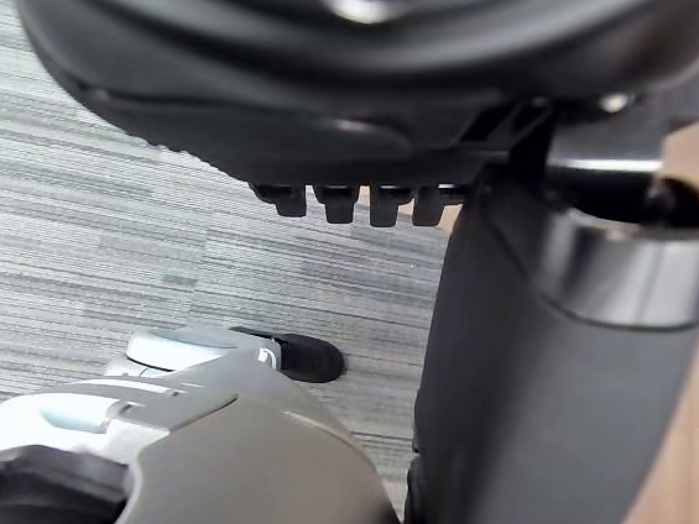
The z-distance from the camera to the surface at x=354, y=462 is 10 centimeters.
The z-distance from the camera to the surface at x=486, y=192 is 5 centimeters.
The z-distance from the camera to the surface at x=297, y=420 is 10 centimeters.
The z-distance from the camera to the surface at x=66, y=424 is 8 centimeters.
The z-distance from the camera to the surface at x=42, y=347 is 54 centimeters.
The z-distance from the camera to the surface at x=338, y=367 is 59 centimeters.
